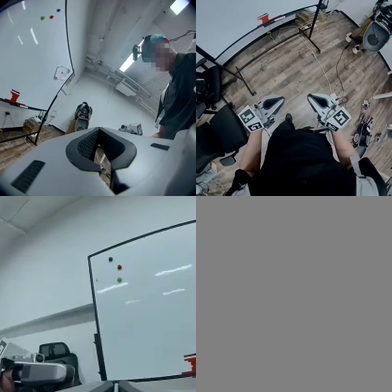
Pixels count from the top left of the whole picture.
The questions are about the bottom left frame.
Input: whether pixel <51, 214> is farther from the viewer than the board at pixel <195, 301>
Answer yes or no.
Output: Yes.
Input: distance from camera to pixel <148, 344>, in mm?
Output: Approximately 738 mm.
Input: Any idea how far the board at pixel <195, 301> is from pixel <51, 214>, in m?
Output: Roughly 2.424 m in a straight line.
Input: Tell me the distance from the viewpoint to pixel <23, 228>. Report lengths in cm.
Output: It's roughly 237.7 cm from the lens.
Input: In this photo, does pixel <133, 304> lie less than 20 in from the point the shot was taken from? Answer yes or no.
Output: No.
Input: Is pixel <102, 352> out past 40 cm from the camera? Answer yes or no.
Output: Yes.
